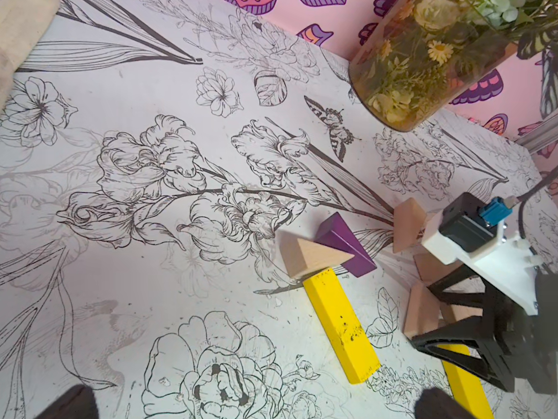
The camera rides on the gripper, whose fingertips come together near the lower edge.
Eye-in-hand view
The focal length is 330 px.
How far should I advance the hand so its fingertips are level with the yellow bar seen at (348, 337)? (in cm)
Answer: Roughly 15.0 cm
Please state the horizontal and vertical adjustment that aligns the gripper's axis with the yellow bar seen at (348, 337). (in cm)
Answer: Right 7.7 cm and down 12.8 cm
